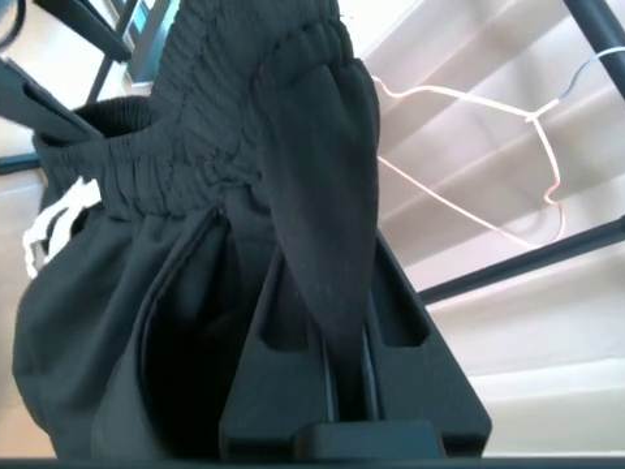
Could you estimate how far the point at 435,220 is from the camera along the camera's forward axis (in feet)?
2.601

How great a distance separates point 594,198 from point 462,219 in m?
0.201

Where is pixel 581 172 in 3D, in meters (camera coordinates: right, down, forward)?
(0.372, -0.086, 0.593)

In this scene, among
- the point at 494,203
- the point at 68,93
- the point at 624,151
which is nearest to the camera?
the point at 624,151

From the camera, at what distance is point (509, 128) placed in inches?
25.84

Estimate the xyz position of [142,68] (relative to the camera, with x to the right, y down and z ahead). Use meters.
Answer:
(-0.577, -0.561, 1.379)

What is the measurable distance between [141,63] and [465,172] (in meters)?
1.153

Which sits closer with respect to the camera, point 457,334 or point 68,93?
point 457,334

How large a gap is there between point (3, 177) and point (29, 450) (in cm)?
68.2

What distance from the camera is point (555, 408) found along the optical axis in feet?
2.375

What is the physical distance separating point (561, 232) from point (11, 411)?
1146 mm

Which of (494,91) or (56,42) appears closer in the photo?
(494,91)

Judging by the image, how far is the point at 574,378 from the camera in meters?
0.686

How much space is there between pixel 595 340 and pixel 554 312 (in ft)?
0.222

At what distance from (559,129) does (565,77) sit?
0.070 meters

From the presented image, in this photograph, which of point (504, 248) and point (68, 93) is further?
point (68, 93)

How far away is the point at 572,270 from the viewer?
0.655 m

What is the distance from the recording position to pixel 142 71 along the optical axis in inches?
54.67

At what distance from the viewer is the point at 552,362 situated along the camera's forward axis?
2.314ft

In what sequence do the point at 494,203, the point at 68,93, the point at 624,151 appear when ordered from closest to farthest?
the point at 624,151 → the point at 494,203 → the point at 68,93

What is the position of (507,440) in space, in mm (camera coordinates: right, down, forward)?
(370, 395, 808)

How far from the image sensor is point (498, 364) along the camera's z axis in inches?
30.58

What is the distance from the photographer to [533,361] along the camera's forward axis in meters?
0.728
